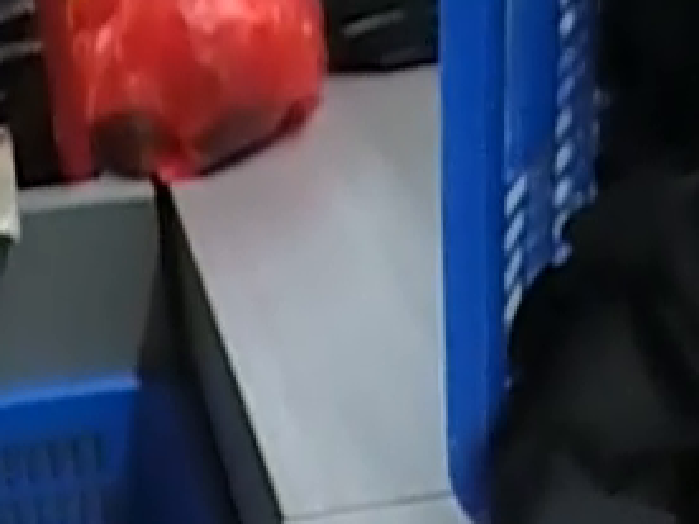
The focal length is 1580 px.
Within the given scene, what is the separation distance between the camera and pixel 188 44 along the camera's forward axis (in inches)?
40.31

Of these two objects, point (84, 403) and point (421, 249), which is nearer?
point (421, 249)

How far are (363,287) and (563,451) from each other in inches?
14.38

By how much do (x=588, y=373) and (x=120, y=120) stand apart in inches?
21.49

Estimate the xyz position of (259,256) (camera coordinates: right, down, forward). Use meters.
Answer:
(-0.056, -0.003, 0.995)

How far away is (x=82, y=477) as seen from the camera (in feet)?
3.514

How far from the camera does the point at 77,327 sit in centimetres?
102.6

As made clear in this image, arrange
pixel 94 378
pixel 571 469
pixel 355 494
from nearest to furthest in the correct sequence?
pixel 571 469
pixel 355 494
pixel 94 378

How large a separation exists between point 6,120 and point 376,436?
38.2cm

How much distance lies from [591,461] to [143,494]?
0.524m

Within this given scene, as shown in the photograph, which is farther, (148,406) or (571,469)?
(148,406)

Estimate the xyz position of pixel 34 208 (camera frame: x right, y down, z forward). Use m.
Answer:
(-0.207, -0.035, 1.029)

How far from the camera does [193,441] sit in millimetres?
1014

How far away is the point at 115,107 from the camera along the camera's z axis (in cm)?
109.3

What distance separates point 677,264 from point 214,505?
481 mm

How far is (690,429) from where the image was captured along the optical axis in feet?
1.963

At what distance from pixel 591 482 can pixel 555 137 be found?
18.4 cm

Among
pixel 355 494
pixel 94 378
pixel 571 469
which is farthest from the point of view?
pixel 94 378

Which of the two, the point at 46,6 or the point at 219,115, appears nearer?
the point at 46,6

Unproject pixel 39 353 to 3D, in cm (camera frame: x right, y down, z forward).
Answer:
(-20.8, 6.1, 104.9)

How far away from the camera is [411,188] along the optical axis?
3.265ft

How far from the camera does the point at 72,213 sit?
3.256 ft

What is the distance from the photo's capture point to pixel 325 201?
1.011 metres
